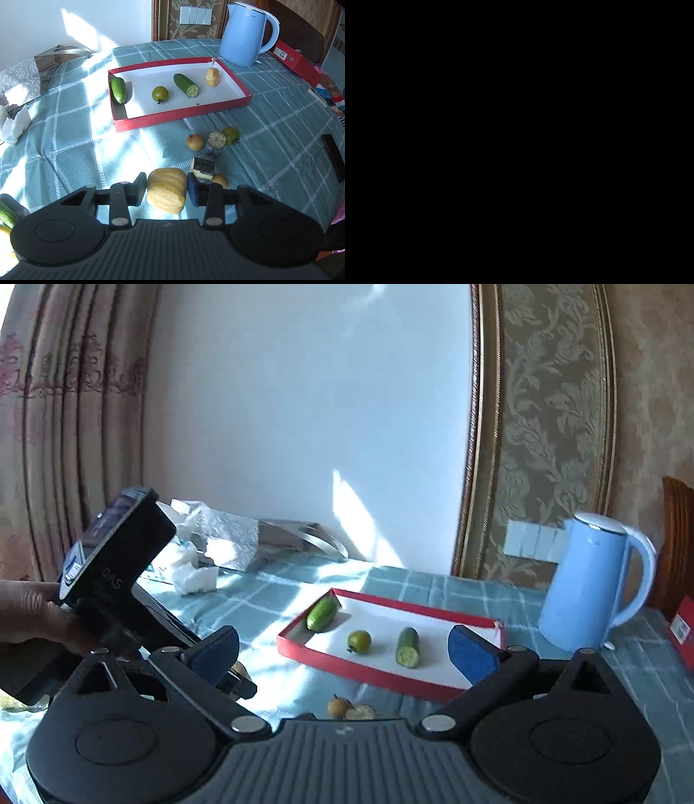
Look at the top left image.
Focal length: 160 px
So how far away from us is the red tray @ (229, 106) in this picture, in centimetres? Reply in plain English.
Measured from the camera, the red tray @ (229, 106) is 34 centimetres away.
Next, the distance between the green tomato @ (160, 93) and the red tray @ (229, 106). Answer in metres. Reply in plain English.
Taking depth into account, the green tomato @ (160, 93) and the red tray @ (229, 106) are 0.15 metres apart.
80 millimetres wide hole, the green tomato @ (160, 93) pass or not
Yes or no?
Yes.
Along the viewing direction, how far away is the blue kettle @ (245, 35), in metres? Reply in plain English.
The depth of the blue kettle @ (245, 35) is 0.41 metres.
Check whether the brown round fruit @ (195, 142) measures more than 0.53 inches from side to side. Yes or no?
Yes.
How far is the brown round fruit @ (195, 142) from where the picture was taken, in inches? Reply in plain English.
The brown round fruit @ (195, 142) lies at roughly 10 inches from the camera.
